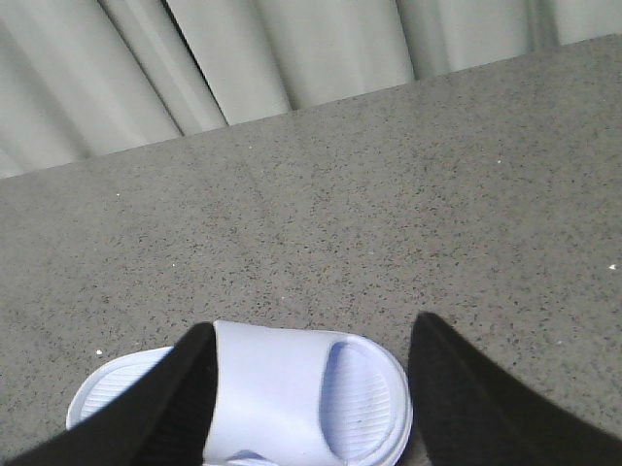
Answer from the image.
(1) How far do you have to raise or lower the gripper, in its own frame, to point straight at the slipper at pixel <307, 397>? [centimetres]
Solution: down 12 centimetres
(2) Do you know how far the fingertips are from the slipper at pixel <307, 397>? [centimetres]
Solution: 17 centimetres
